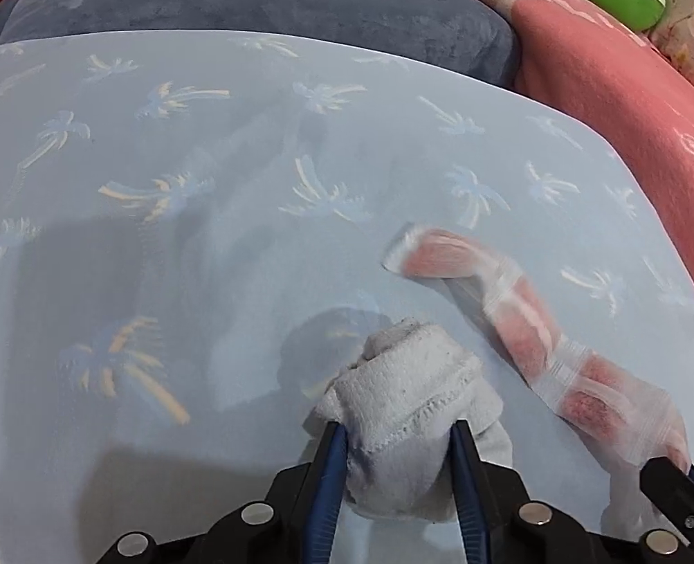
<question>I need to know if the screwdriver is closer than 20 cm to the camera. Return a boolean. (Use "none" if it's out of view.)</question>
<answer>none</answer>
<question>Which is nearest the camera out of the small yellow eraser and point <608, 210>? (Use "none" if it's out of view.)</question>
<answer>none</answer>
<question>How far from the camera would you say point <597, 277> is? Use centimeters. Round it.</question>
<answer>23</answer>
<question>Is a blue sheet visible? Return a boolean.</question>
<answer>True</answer>
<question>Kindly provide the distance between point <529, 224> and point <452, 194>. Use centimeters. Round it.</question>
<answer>5</answer>
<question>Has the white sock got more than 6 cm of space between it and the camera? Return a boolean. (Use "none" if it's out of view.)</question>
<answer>True</answer>
